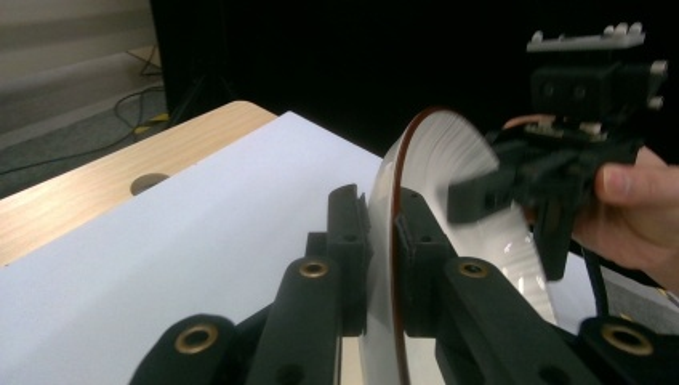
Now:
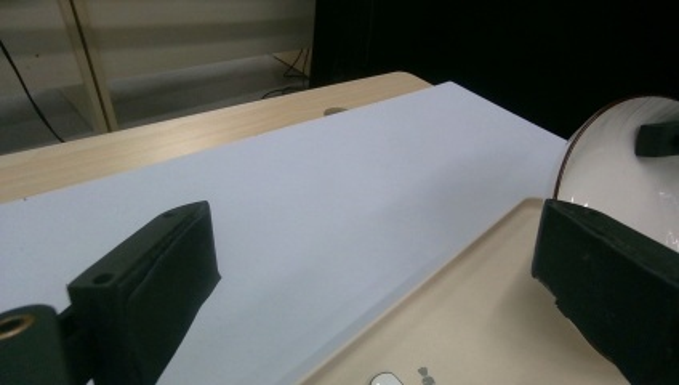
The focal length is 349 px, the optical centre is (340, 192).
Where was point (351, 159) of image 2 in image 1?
[157, 264]
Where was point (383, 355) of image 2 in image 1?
out of view
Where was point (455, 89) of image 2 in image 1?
[295, 120]
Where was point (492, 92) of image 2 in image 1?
[354, 88]
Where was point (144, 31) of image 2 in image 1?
out of view
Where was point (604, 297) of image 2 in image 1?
on the gripper
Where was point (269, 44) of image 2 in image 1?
[109, 43]
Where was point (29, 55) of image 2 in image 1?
out of view
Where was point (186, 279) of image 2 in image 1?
on the gripper
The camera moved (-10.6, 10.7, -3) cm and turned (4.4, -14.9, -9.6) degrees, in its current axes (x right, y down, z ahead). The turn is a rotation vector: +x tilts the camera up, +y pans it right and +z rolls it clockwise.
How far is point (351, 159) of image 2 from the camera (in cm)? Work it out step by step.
In image 1: (157, 264)
Lens distortion: small
Corrected for the turn = (157, 264) rotated by (-4.4, 14.9, 9.6) degrees = (248, 262)
Parallax in x = 248 - 351 = -103 px
Pixels from centre = 248 - 340 = -92 px
Depth = (focal length × move right - pixels from centre × move ahead) / parallax = (349 × (-10.6) - (-92) × (-3)) / (-103) = (-3699.4 - 276) / (-103) = -3975.4 / (-103) = 38.6 cm
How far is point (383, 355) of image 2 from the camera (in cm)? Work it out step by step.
In image 1: out of view, so can't triangulate
Estimated depth ≈ 22.0 cm
